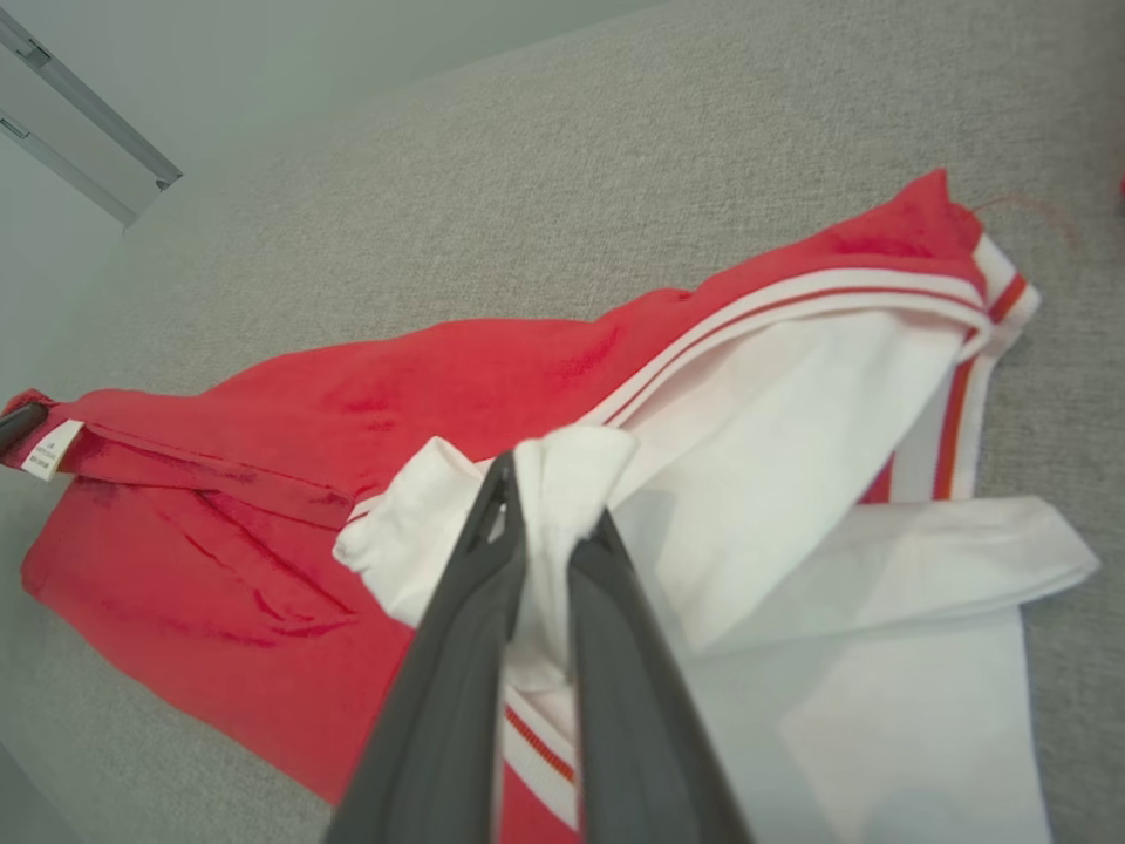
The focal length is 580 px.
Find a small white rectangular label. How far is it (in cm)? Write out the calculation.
Pixel: (41, 464)
Edges: (35, 475), (67, 420)
Apparent size = sqrt((67 - 35)**2 + (475 - 420)**2) = 64 px
Physical size ~ 3.0 cm
Distance from the camera = focal length * physical size / apparent size = 580 * 3.0 / 64 = 27.2 cm
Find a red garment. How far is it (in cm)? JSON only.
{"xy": [182, 564], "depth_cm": 23.1}
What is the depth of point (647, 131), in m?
0.229
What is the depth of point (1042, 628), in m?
0.107
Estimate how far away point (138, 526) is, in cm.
26.3
